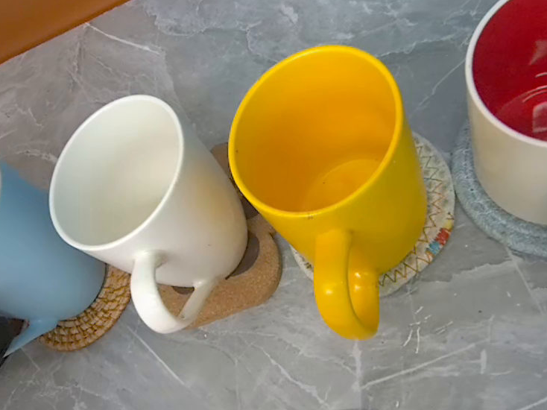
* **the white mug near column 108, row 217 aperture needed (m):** 0.073
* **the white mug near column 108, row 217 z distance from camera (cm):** 28.8
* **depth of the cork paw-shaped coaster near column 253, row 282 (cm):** 32.1
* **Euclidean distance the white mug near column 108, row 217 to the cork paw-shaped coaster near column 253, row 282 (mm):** 95
